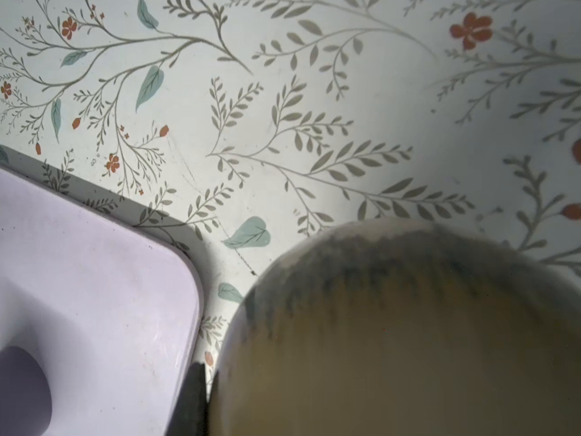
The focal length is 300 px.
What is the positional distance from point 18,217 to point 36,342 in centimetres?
11.0

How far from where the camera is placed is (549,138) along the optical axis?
15.6 centimetres

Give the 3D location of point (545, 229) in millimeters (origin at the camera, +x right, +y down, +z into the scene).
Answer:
(107, 4, 160)

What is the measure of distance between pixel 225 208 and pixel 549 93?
0.16m

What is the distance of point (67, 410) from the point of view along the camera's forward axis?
0.23 metres

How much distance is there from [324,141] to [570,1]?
10.6cm

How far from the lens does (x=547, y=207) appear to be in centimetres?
15.9

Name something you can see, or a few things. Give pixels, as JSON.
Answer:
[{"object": "tan mug", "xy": [436, 356]}]

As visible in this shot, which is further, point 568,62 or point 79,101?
point 79,101

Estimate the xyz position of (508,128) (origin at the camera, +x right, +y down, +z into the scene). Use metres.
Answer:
(0.093, -0.038, 0.158)

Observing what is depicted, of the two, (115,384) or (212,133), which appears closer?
(212,133)

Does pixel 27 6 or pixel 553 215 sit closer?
pixel 553 215

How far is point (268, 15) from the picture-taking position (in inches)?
6.72

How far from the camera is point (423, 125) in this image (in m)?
0.16

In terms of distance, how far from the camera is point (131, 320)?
210 mm

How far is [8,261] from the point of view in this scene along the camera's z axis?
23.3cm

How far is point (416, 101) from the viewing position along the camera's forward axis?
0.535 feet

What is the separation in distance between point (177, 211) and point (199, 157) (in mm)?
38
